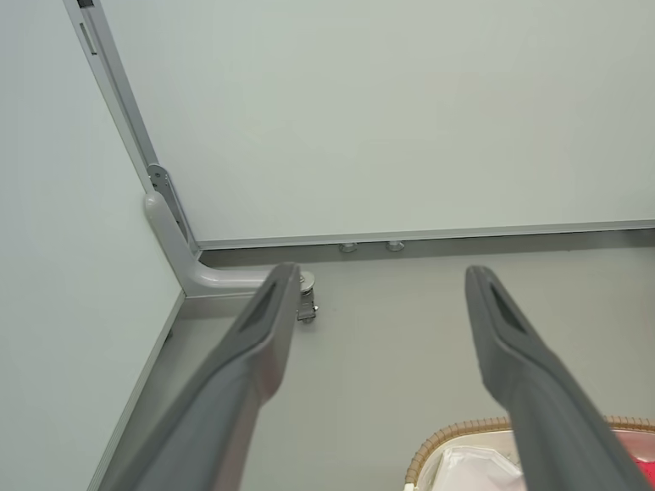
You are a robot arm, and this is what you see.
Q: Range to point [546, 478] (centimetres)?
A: 6.0cm
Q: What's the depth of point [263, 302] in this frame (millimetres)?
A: 91mm
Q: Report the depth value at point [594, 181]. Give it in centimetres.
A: 66.7cm
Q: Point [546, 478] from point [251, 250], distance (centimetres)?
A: 82.6cm
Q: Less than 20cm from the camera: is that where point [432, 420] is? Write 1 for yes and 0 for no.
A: 0
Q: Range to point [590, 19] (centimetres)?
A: 52.4cm
